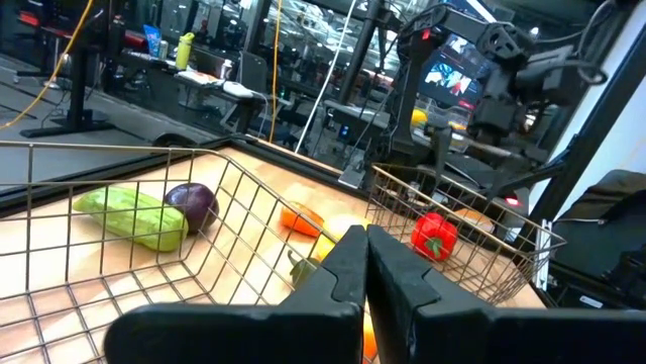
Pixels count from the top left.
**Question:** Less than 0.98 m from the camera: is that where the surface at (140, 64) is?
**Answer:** No.

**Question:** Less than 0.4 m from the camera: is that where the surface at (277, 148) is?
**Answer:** No.

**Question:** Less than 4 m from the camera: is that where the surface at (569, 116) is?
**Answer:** Yes.

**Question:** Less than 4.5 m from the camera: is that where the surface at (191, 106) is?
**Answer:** Yes.

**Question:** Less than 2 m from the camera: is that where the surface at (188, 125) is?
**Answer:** No.

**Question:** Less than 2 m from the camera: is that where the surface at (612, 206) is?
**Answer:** Yes.

